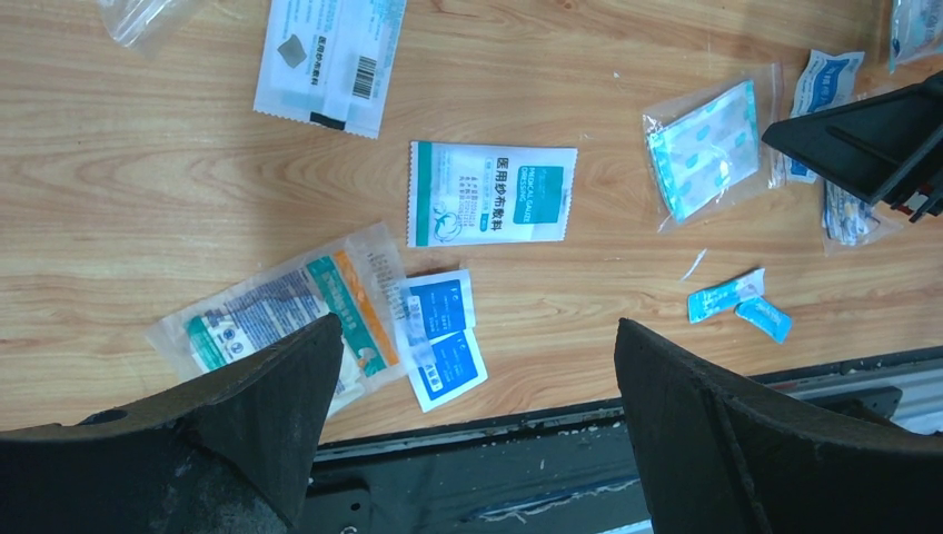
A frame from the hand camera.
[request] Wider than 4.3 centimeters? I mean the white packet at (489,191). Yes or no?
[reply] yes
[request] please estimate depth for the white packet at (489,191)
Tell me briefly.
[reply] Its depth is about 28.2 centimeters.
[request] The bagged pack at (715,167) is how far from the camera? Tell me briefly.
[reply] Its depth is about 31.5 centimeters.
